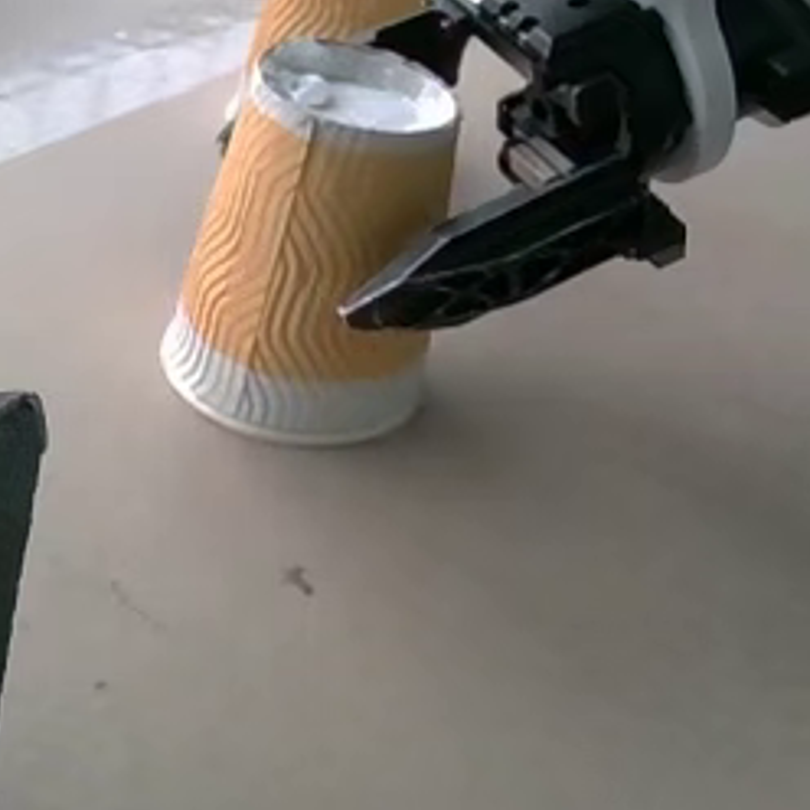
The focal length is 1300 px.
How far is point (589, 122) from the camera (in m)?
0.306
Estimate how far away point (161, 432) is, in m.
0.311
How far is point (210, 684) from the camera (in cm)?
24.9
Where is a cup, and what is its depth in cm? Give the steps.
Pixel: (347, 138)
Edges: (283, 438), (337, 46)
Size in pixels = √((337 - 283)² + (438 - 46)²) = 396 px
True size ≈ 9.6 cm
Distance = focal length · true size / size in pixels = 1300 · 9.6 / 396 = 31.5 cm
